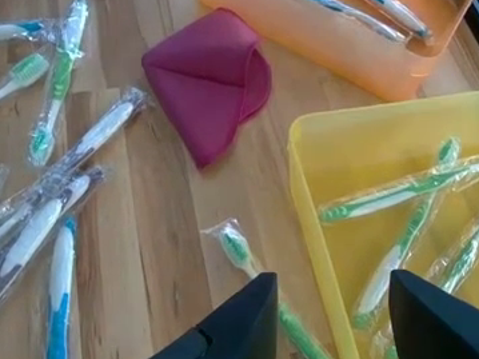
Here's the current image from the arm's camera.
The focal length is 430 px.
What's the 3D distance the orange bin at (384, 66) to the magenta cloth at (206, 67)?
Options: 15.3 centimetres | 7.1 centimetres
15.3 centimetres
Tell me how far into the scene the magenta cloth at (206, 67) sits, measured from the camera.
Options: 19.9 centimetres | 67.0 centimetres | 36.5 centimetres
36.5 centimetres
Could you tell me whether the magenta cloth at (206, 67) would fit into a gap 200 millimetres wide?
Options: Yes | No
Yes
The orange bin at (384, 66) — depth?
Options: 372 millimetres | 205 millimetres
372 millimetres
